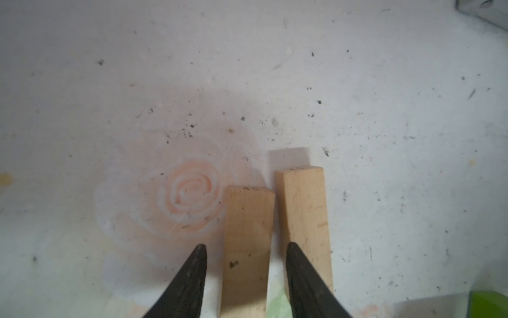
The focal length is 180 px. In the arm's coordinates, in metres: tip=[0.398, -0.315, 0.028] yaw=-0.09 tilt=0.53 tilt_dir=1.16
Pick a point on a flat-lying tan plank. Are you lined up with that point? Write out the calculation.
Flat-lying tan plank: pixel (249, 202)
Spot straight below the gripper: (246, 256)
Offset right in the image ≈ 0.002 m
Offset up in the image ≈ 0.026 m
Image right, in the arm's axes = (cos(yaw), sin(yaw)) = (cos(-0.09), sin(-0.09)) = (0.996, -0.090)
Image up, in the arm's axes = (-sin(yaw), cos(yaw)) = (0.090, 0.996)
Move = offset right * image right + offset up * image up = 0.002 * (0.996, -0.090) + 0.026 * (0.090, 0.996) = (0.004, 0.026) m
Target = tip + move = (0.398, -0.315) + (0.004, 0.026) = (0.402, -0.289) m
Distance to move = sqrt(0.004^2 + 0.026^2) = 0.026 m
Lined up (within 0.02 m)? 0.026 >= 0.02, so no
